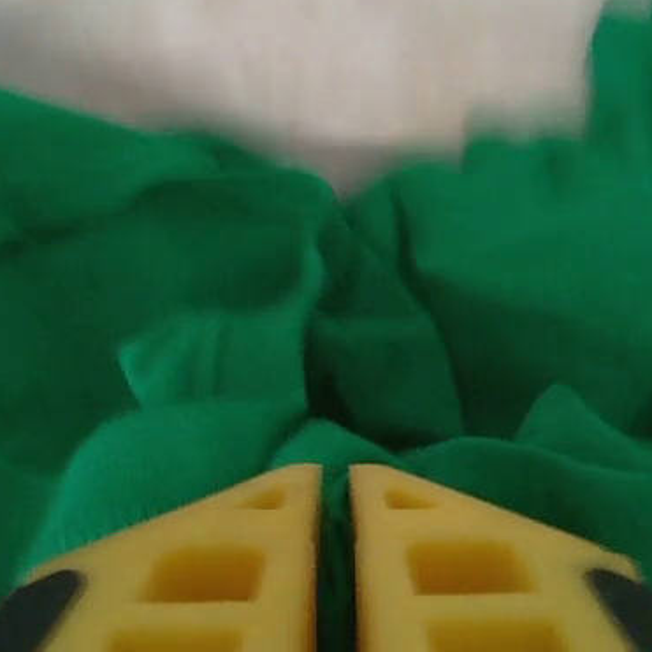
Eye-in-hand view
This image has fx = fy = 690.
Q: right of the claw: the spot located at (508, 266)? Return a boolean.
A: True
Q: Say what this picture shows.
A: A two-fingered yellow gripper is positioned at a crumpled piece of green fabric on a pale surface.
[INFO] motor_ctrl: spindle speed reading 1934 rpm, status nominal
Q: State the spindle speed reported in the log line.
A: 1934 rpm
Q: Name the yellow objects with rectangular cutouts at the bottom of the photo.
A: Gripper fingers
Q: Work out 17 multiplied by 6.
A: 102
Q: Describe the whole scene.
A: Rumpled green cloth fills most of the view, with folds and creases running through it. A pale, blurry surface is visible behind it at the top, and two yellow gripper fingers with dark patches reach in from the bottom.
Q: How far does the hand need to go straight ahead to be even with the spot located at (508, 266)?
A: 139 mm
